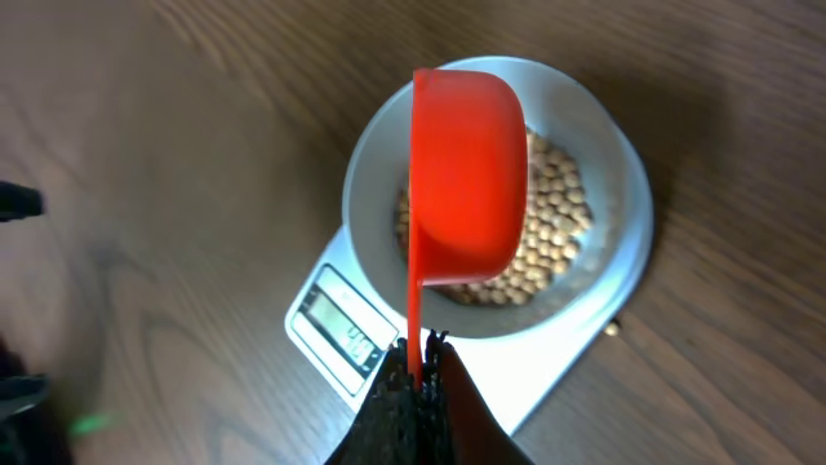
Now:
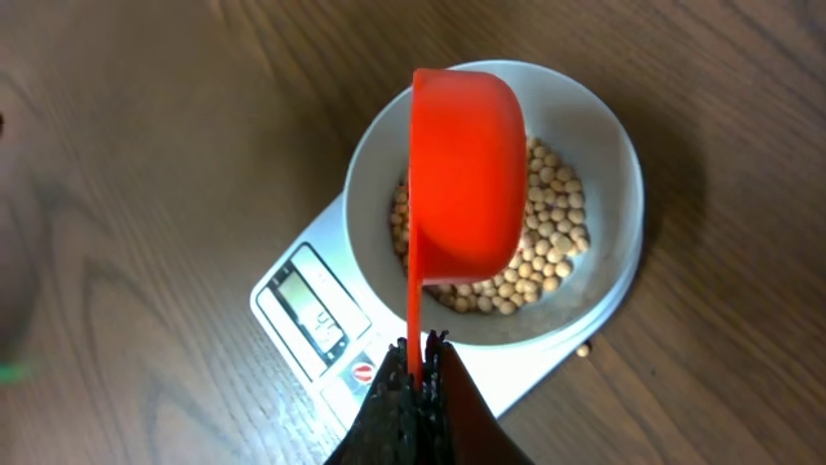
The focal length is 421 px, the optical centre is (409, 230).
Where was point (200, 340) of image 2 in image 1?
[248, 370]
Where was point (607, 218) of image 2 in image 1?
[609, 194]
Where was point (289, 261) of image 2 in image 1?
[315, 284]
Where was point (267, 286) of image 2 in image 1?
[299, 310]
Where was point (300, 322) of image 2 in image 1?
[333, 340]
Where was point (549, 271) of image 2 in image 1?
[556, 255]
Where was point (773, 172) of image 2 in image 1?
[786, 113]
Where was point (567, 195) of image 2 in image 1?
[562, 177]
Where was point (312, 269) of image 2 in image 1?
[337, 288]
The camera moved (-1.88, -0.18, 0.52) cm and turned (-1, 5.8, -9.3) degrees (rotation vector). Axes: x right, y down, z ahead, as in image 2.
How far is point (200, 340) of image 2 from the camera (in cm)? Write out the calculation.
Match in image 1: (248, 370)
Lens distortion: small
With the camera's turn undone = (248, 370) rotated by (1, -5.8, 9.3) degrees = (177, 336)
Disparity in x = 177 − 200 = -23 px
Pixels from centre = 177 − 409 = -232 px
Depth = (focal length × move right − pixels from centre × move ahead) ÷ disparity = (421 × (-1.88) − (-232) × 0.52) ÷ (-23) = (-791.48 − (-120.64)) ÷ (-23) = -670.84 ÷ (-23) = 29.2 cm
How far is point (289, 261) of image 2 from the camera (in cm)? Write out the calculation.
Match in image 1: (315, 284)
Lens distortion: small
With the camera's turn undone = (315, 284) rotated by (1, -5.8, 9.3) degrees = (262, 258)
Disparity in x = 262 − 289 = -27 px
Pixels from centre = 262 − 409 = -147 px
Depth = (focal length × move right − pixels from centre × move ahead) ÷ disparity = (421 × (-1.88) − (-147) × 0.52) ÷ (-27) = (-791.48 − (-76.44)) ÷ (-27) = -715.04 ÷ (-27) = 26.5 cm
